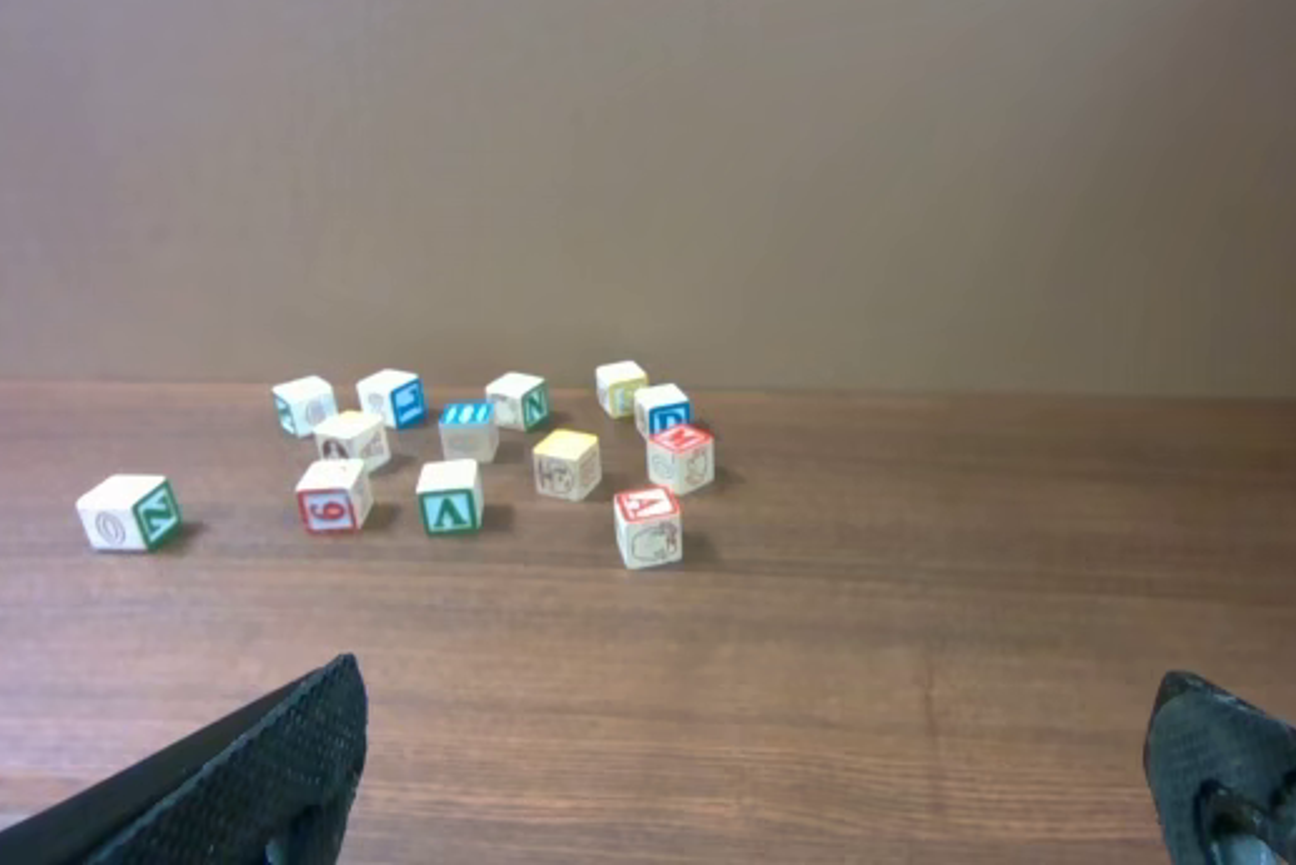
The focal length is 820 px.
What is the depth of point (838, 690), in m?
0.35
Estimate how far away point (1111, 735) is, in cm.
33.0
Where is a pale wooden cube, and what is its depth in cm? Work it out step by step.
Position in the image: (131, 517)
Edge pixels: (129, 475), (129, 550)
Size in pixels = 550 − 475 = 75 px
Real size ≈ 4.1 cm
Distance from the camera = focal length × real size / size in pixels = 820 × 4.1 / 75 = 44.8 cm
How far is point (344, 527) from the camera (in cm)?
45.7
